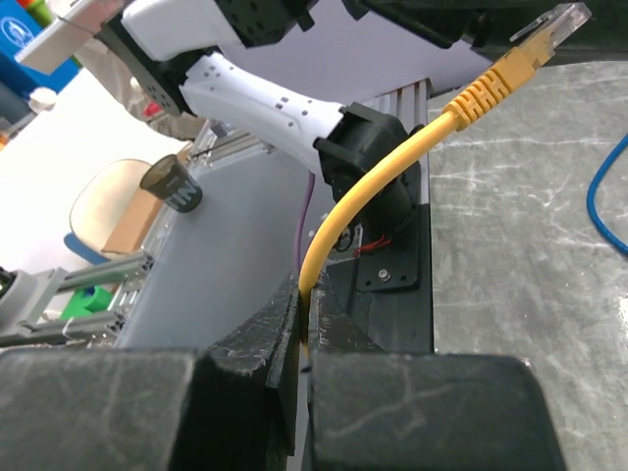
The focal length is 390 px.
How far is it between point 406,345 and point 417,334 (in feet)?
0.050

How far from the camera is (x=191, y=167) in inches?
34.82

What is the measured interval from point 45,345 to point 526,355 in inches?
30.78

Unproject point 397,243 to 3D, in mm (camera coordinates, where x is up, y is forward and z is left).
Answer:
(-12, 438, -87)

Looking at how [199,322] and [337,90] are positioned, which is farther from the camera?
[337,90]

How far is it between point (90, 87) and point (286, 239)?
2.108 meters

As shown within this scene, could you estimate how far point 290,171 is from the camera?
664 millimetres

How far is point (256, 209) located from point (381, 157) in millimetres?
329

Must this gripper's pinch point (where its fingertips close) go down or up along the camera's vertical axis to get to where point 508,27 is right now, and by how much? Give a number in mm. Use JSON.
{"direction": "up", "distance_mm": 92}

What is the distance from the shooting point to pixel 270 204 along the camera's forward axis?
0.632m

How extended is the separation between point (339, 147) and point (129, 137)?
2117mm

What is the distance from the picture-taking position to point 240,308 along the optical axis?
0.515 meters

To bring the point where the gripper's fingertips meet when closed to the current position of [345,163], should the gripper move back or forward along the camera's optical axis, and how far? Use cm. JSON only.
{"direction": "forward", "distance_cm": 20.5}

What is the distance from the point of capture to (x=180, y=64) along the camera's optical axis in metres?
0.425

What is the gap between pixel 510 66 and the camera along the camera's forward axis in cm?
10.4

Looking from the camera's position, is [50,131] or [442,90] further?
[50,131]

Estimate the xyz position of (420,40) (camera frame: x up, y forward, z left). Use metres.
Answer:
(0.295, 0.587, -0.152)

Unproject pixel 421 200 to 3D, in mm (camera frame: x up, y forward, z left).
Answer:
(40, 474, -123)

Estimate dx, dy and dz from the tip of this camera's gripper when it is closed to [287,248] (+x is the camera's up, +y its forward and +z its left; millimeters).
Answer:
(-3, 394, 43)

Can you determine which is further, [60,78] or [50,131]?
[60,78]

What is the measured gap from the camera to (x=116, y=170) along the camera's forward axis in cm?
124.5

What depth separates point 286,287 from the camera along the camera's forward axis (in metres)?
0.124

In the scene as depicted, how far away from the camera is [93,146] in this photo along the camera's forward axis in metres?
2.030

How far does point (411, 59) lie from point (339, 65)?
117 mm

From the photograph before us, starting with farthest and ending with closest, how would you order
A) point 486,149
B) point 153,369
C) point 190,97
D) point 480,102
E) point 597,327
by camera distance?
point 486,149, point 190,97, point 597,327, point 480,102, point 153,369

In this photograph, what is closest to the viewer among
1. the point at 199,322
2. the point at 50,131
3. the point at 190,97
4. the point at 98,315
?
the point at 190,97

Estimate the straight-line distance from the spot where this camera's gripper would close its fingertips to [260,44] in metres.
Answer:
0.209
